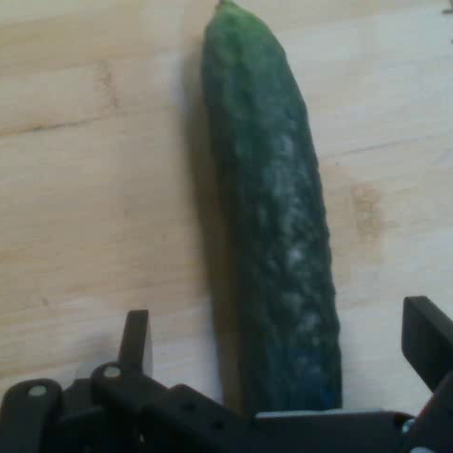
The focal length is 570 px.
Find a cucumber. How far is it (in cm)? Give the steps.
Position in the image: (264, 155)
Edges: (224, 211), (323, 199)
Size in the image = sqrt((323 - 224)^2 + (211 - 199)^2) = 100 px
Actual size ≈ 3.5 cm
Depth = focal length * actual size / size in the image = 570 * 3.5 / 100 = 19.9 cm
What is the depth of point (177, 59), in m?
0.234
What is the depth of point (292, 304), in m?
0.188
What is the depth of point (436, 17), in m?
0.243
